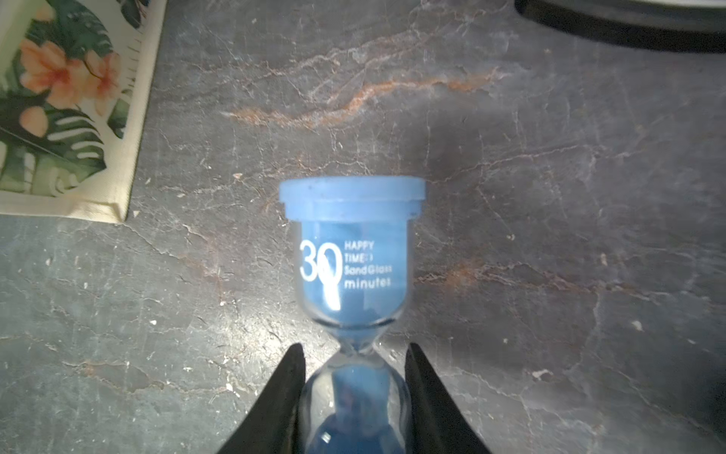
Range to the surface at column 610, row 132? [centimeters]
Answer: around 12.6 cm
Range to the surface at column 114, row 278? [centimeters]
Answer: around 19.0 cm
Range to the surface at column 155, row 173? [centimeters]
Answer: around 19.0 cm
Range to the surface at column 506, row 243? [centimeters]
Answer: around 13.2 cm
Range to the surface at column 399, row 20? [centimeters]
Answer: around 15.7 cm
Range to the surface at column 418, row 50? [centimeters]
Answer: around 15.2 cm
